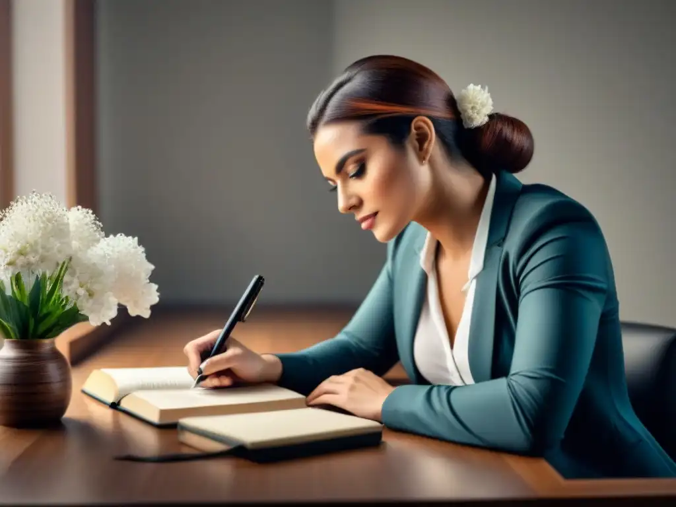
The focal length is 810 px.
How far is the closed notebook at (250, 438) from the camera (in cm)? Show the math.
Endpoints: (115, 457), (382, 435)
Physical size: about 31.1 cm
Size in the image = sqrt((382 - 115)^2 + (457 - 435)^2) = 268 px
Distance from the camera = focal length * physical size / size in the image = 810 * 31.1 / 268 = 94.0 cm
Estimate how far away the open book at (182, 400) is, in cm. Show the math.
Endpoints: (92, 397), (297, 393)
Physical size: about 29.9 cm
Size in the image = sqrt((297 - 92)^2 + (397 - 393)^2) = 205 px
Distance from the camera = focal length * physical size / size in the image = 810 * 29.9 / 205 = 118.1 cm
